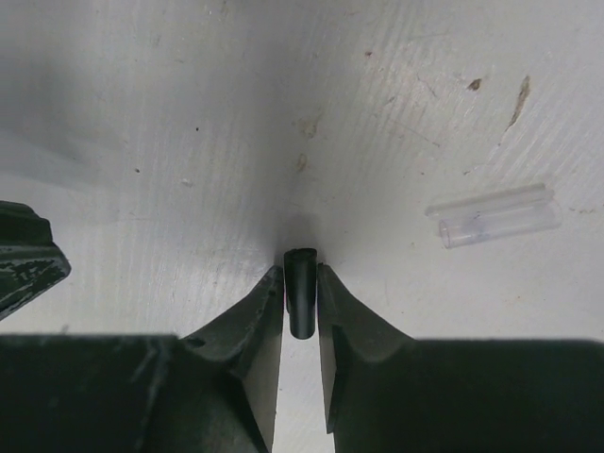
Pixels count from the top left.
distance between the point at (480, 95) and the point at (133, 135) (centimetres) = 11
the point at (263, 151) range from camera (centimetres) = 12
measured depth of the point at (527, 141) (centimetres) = 12
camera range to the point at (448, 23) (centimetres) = 10
